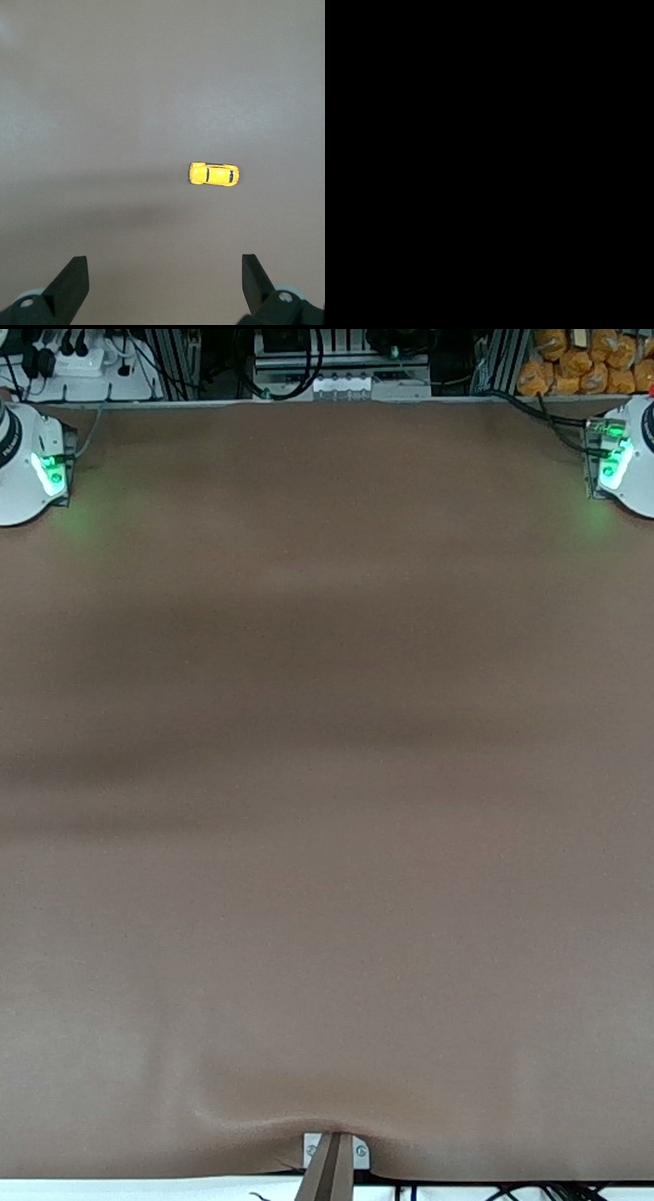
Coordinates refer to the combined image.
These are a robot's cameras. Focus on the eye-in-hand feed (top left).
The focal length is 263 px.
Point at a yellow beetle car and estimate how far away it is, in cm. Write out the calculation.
Position in the image: (213, 174)
Endpoints: (189, 172), (239, 176)
Span in the image = √((239 − 189)² + (176 − 172)²) = 50 px
Physical span ≈ 10.7 cm
Distance = focal length × physical span ÷ span in the image = 263 × 10.7 ÷ 50 = 56.3 cm
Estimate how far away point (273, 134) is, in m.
0.57
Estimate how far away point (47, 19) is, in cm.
55.7
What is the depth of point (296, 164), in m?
0.57
